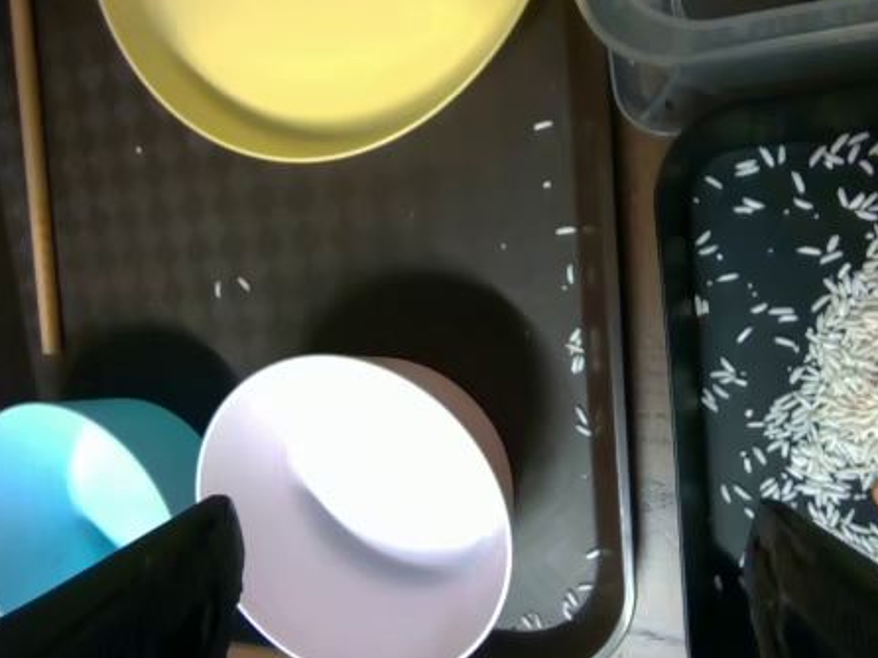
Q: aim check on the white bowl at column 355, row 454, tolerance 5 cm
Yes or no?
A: no
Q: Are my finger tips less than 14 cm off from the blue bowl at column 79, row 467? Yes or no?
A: no
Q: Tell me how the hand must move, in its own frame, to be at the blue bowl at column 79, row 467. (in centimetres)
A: left: 19 cm, down: 12 cm, forward: 17 cm
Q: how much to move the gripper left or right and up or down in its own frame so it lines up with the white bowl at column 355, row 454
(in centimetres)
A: left: 5 cm, down: 9 cm
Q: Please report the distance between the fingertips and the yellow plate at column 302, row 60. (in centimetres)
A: approximately 21 cm
